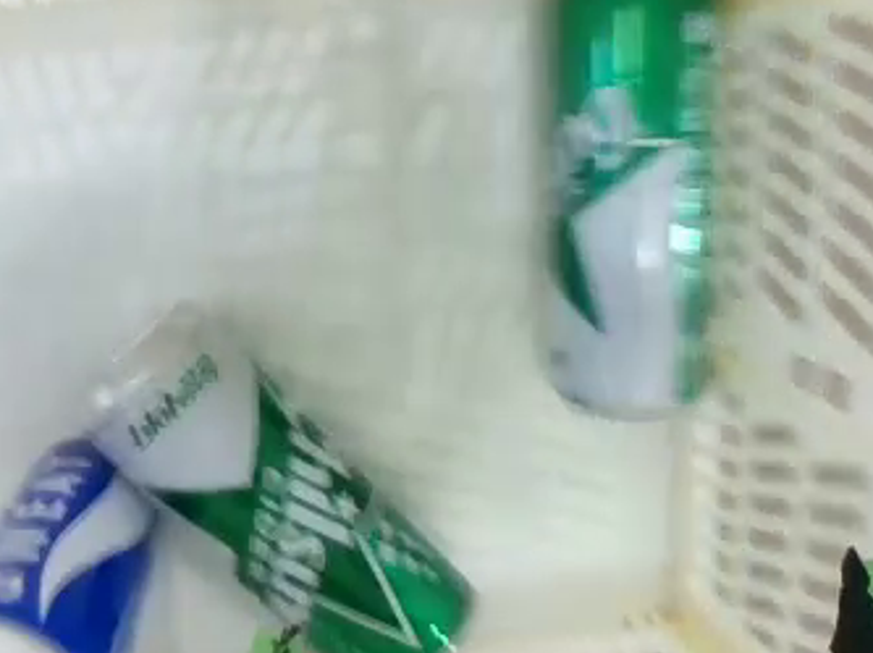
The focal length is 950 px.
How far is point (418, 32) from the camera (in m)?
0.286
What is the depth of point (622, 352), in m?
0.280
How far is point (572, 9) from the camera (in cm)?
26.5
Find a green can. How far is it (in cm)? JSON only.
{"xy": [197, 426], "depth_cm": 25.1}
